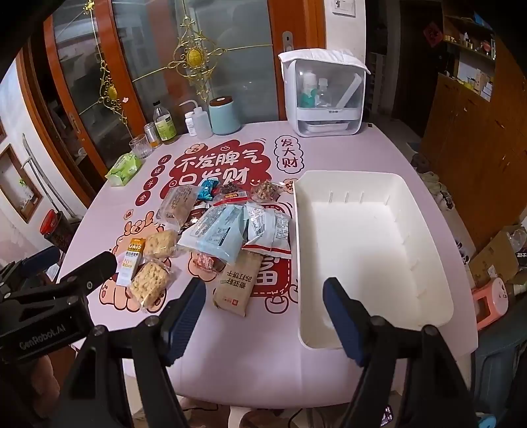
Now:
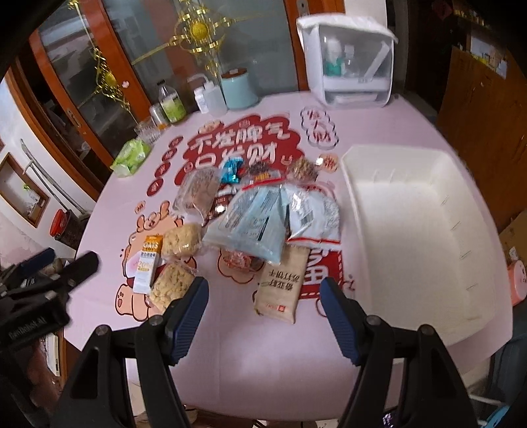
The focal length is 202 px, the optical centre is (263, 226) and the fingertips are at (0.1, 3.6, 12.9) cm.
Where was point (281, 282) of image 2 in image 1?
[236, 281]
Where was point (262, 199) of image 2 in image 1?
[228, 213]
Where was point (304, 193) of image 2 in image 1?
[260, 209]
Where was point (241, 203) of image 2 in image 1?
[210, 216]
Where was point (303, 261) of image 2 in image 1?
[257, 266]
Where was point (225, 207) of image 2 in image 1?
[198, 219]
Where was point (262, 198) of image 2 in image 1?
[228, 213]
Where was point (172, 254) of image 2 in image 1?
[152, 254]
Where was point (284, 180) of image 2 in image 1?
[248, 199]
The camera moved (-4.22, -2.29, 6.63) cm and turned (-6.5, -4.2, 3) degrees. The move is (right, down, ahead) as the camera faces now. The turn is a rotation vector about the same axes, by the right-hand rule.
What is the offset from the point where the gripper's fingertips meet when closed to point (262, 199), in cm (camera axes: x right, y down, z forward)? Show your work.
Match in image 1: (228, 213)
Lens distortion: small
Without the rotation = (228, 213) rotated by (6.5, 4.2, -3) degrees = (241, 191)
Parallax in x = 241 - 262 = -21 px
Pixels from centre = 241 - 263 = -22 px
Depth = (focal length × move right - pixels from centre × move ahead) / parallax = (202 × (-4.22) - (-22) × 6.63) / (-21) = (-852.44 - (-145.86)) / (-21) = -706.58 / (-21) = 33.6 cm
Right of the camera = (x - centre x) × depth / focal length = (262 - 263) × 33.6 / 202 = -0.2 cm
Down from the camera = (y - centre y) × depth / focal length = (199 - 226) × 33.6 / 202 = -4.5 cm
From the fingertips = (right, down, depth) - fingertips = (-0.2, -4.5, 33.6) - (0.1, 3.6, 12.9) = (-0.3, -8.1, 20.7) cm
Is that point where the fingertips would close? no
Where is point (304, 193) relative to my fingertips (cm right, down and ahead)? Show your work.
Match in image 1: (260, 209)
Lens distortion: small
Without the rotation = (260, 209) rotated by (6.5, 4.2, -3) degrees = (273, 185)
Parallax in x = 273 - 304 = -31 px
Pixels from centre = 273 - 263 = 10 px
Depth = (focal length × move right - pixels from centre × move ahead) / parallax = (202 × (-4.22) - 10 × 6.63) / (-31) = (-852.44 - 66.3) / (-31) = -918.74 / (-31) = 29.6 cm
Right of the camera ≈ 6.1 cm
Down from the camera ≈ -5.0 cm
From the fingertips = (right, down, depth) - fingertips = (6.1, -5.0, 29.6) - (0.1, 3.6, 12.9) = (6.0, -8.6, 16.7) cm
Is that point where the fingertips would close? no
